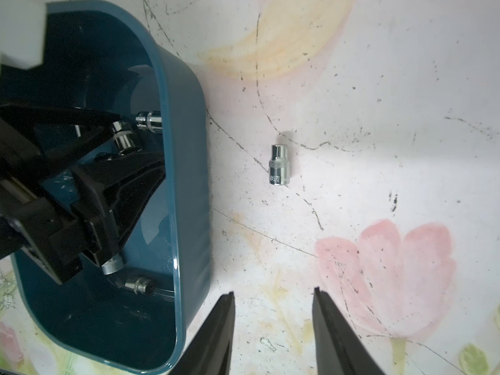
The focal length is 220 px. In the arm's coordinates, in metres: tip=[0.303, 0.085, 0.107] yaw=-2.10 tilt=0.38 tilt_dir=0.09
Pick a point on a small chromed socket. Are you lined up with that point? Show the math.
Small chromed socket: pixel (279, 162)
Going straight down, the gripper lands at: (297, 227)
Error right in the image ≈ -0.013 m
Error up in the image ≈ 0.052 m
Image right, in the arm's axes = (cos(yaw), sin(yaw)) = (cos(-2.10), sin(-2.10)) = (-0.505, -0.863)
Image up, in the arm's axes = (-sin(yaw), cos(yaw)) = (0.863, -0.505)
Move = error right × image right + error up × image up = -0.013 × (-0.505, -0.863) + 0.052 × (0.863, -0.505) = (0.051, -0.015) m
Target = tip + move = (0.303, 0.085) + (0.051, -0.015) = (0.354, 0.070) m
Distance to move = √(0.051² + (-0.015)²) = 0.053 m
Lined up (within 0.02 m)? 0.053 ≥ 0.02, so no
